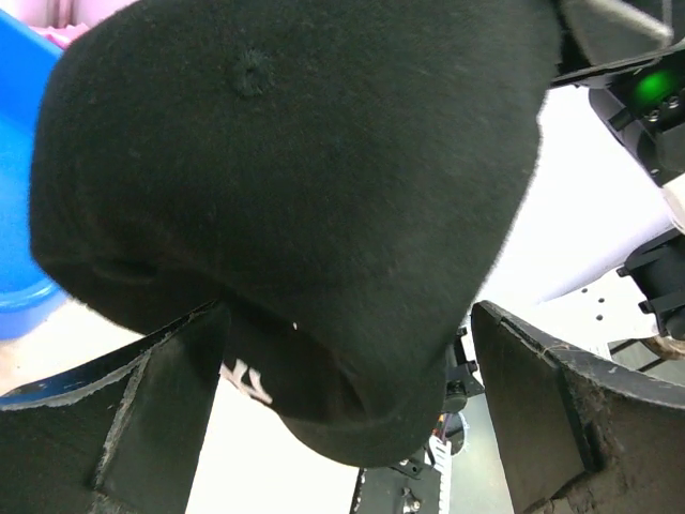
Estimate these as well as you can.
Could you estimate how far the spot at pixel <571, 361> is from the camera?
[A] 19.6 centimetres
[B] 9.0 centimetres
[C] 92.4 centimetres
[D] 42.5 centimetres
B
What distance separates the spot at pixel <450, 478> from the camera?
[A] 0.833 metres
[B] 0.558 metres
B
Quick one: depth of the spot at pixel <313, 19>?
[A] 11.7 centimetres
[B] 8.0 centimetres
B
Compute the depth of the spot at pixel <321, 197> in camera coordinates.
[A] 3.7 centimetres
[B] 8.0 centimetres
B
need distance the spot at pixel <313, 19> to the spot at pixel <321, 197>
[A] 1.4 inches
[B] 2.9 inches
A
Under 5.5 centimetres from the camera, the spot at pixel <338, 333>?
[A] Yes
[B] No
B
